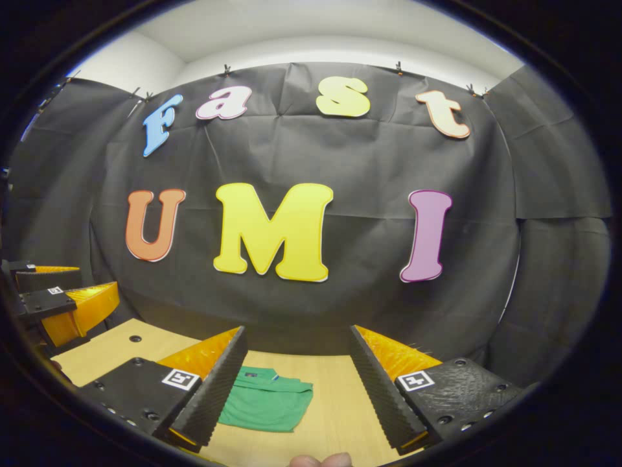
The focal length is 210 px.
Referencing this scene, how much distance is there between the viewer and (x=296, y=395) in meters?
0.392

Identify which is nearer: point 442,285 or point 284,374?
point 284,374

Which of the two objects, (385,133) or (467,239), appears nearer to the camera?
(467,239)

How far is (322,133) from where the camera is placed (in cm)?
60.9

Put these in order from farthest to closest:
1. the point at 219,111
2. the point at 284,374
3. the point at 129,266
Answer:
the point at 219,111, the point at 129,266, the point at 284,374

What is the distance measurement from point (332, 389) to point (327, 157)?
0.781 metres

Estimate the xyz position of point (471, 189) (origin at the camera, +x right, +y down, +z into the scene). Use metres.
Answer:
(0.548, -0.175, 0.534)

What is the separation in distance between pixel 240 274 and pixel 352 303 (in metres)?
0.338

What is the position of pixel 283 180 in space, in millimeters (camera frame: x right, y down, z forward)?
(-79, -175, 584)

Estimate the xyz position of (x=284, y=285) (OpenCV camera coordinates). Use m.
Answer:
(-0.075, 0.166, 0.561)

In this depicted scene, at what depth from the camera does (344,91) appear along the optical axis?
0.632 metres

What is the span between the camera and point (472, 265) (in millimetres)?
535

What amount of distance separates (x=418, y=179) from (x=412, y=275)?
1.078 ft

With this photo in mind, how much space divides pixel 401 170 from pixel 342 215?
0.837ft

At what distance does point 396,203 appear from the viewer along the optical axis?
22.10 inches

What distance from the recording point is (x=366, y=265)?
557 mm

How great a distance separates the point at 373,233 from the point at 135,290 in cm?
87.7

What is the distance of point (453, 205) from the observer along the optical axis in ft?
1.775

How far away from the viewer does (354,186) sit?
0.576m

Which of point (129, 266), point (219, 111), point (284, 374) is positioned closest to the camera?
point (284, 374)

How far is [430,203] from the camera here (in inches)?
21.29

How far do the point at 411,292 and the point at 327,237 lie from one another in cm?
32.5
